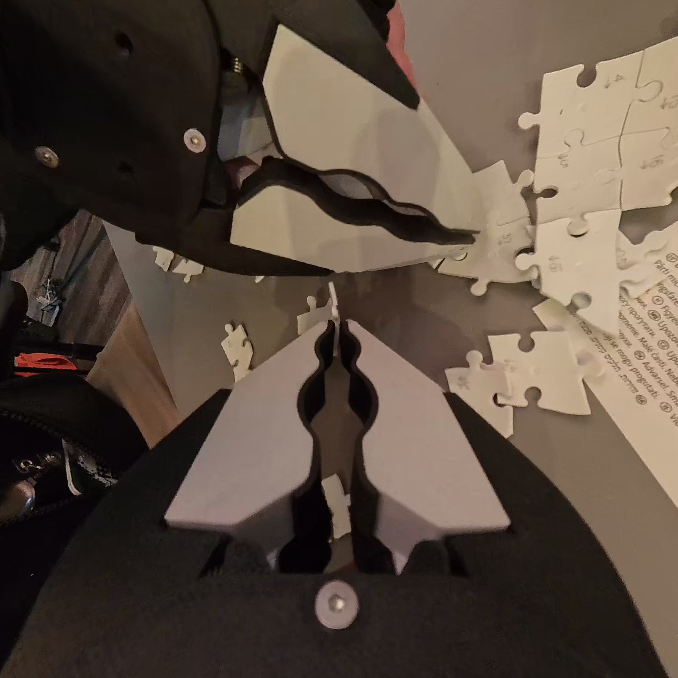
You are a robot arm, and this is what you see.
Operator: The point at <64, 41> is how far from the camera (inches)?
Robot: That's 3.4 inches.
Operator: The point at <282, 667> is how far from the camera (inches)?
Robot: That's 1.6 inches.
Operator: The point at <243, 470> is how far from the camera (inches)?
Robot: That's 2.8 inches.
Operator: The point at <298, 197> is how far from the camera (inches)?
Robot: That's 4.7 inches.
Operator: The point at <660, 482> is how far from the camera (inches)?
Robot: That's 4.0 inches.
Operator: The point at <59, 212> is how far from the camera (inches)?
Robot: That's 11.4 inches.
